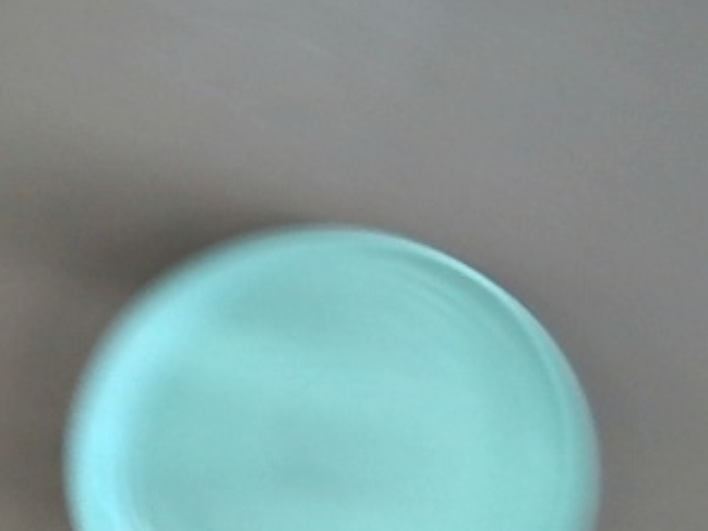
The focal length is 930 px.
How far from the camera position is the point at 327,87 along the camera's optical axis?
350mm

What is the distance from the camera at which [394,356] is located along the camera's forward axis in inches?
14.30

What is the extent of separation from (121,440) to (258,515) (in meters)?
0.07

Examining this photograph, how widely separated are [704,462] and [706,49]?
0.518 feet

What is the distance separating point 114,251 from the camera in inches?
13.86

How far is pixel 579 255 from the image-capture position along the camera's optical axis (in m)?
0.37

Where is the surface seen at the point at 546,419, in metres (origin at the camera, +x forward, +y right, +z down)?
(0.367, 0.073, 0.060)

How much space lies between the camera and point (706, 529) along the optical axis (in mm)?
390

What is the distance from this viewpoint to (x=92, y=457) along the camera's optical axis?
33.3 cm

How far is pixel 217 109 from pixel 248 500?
153 millimetres

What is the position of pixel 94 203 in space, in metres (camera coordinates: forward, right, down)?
(0.349, -0.099, -0.024)

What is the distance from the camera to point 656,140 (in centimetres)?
36.4

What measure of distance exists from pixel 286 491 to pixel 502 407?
0.299 ft

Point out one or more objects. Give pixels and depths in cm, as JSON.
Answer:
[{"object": "green plate", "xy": [334, 472], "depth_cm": 36.7}]

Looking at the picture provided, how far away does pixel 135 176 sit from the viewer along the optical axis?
0.35 meters

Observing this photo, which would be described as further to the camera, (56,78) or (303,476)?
(303,476)

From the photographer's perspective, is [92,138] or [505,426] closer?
[92,138]
